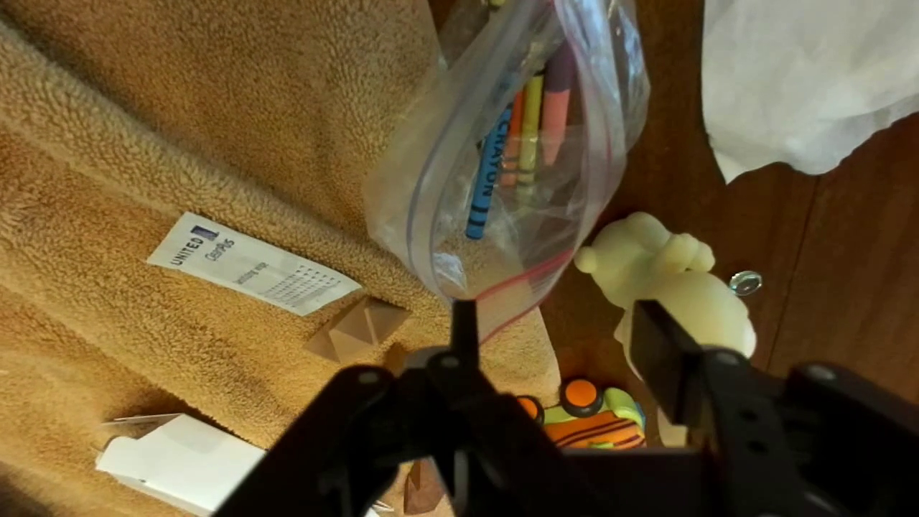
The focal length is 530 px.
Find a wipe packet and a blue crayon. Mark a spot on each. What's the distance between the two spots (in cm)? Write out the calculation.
Wipe packet: pixel (251, 266), depth ~ 23.7 cm
Blue crayon: pixel (490, 176), depth ~ 22.4 cm
Offset across the image ~ 11.4 cm
Depth offset = 23.7 - 22.4 = 1.3 cm
Total distance = sqrt(offset across the image**2 + depth offset**2) = sqrt(11.4**2 + 1.3**2) = 11.5 cm
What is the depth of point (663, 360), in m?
0.143
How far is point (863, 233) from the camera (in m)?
0.304
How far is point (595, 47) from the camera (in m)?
0.147
